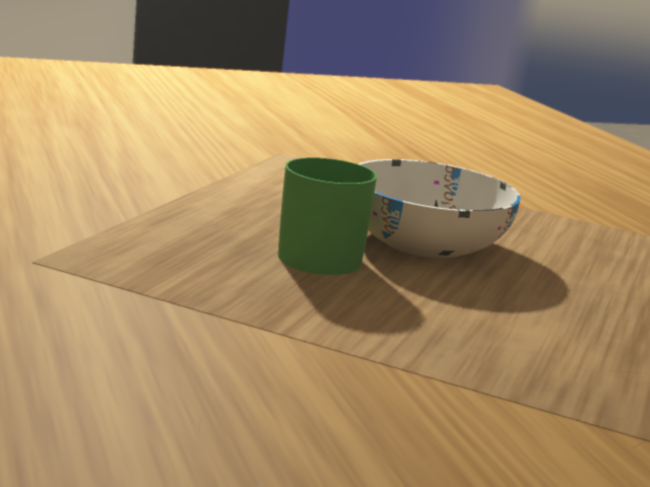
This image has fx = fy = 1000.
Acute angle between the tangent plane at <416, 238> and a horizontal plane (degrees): 56
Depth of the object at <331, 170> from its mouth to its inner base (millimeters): 45
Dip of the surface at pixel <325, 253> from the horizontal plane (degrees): 88
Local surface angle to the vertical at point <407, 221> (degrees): 12
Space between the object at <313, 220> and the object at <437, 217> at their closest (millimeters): 4
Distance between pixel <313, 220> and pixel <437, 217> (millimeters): 72
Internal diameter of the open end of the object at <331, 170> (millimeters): 48
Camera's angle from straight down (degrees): 71
